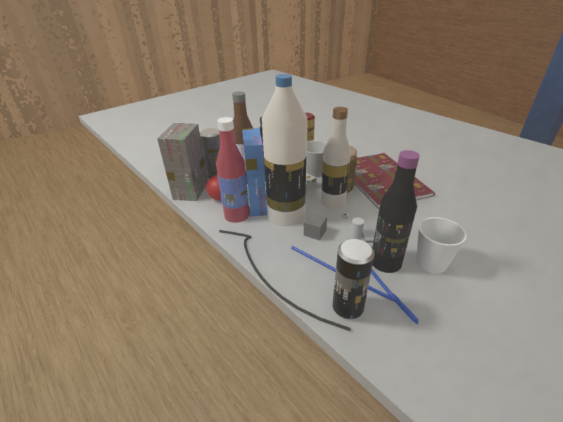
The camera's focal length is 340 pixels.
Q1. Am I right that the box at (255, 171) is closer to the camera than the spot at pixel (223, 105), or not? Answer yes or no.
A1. Yes

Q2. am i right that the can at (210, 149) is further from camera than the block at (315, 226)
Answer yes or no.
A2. Yes

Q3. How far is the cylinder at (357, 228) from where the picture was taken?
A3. Around 27.5 in

